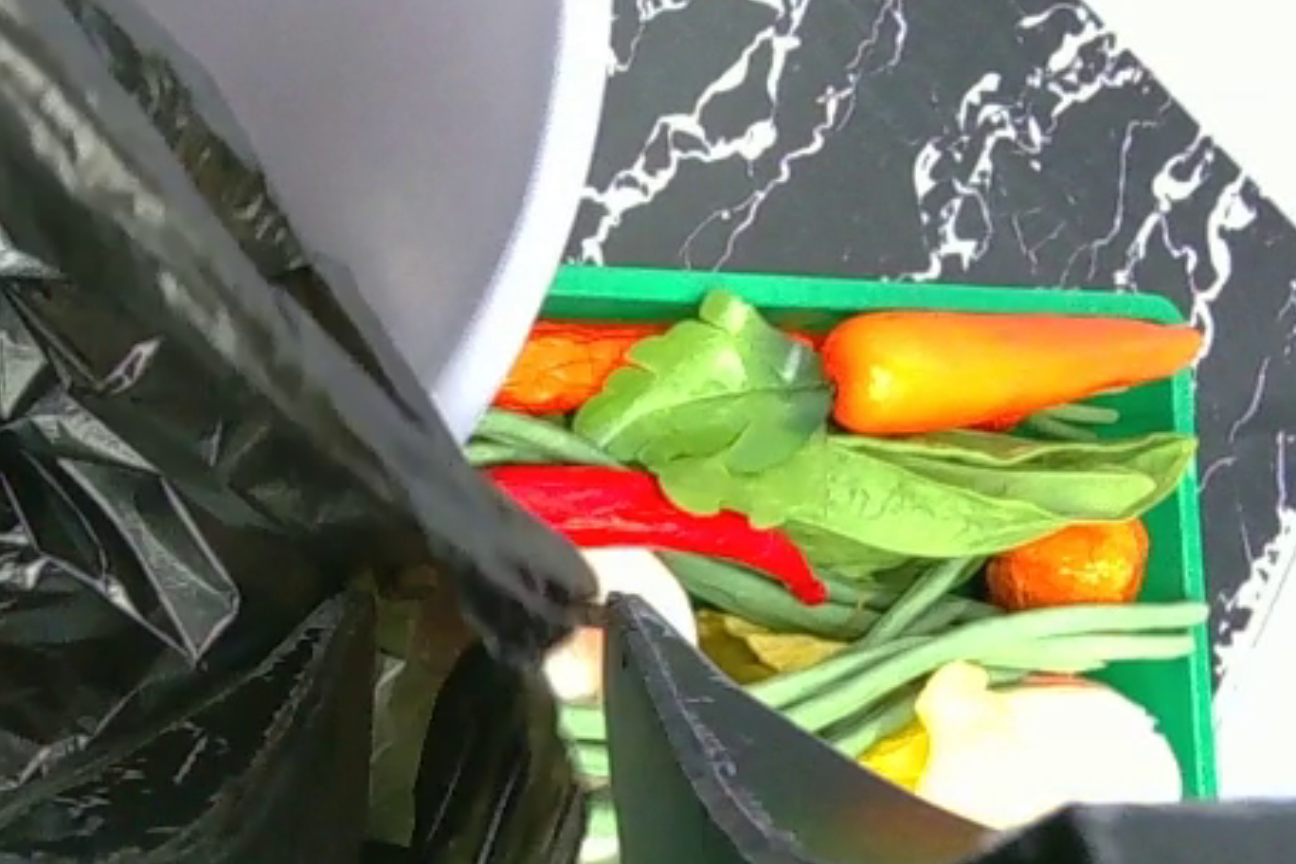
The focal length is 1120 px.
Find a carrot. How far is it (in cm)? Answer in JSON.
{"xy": [908, 368], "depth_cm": 39.9}
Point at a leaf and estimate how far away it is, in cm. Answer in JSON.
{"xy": [717, 387], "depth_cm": 39.8}
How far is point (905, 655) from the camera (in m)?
0.380
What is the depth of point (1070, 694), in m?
0.440
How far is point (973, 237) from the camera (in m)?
0.513
